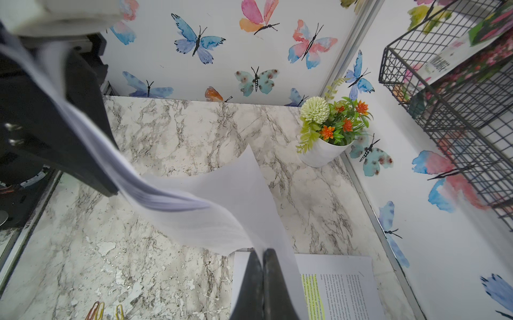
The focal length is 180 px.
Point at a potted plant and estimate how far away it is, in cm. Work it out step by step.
Pixel: (335, 122)
Endpoints: (301, 129), (359, 135)
Span in pixels = sqrt((359 - 301)^2 + (135 - 129)^2) = 58 px
Real span ≈ 12.9 cm
Depth = focal length * real span / span in pixels = 180 * 12.9 / 58 = 40.0 cm
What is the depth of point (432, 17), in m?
0.35
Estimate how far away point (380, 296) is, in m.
0.36
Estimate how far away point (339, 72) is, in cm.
60.4
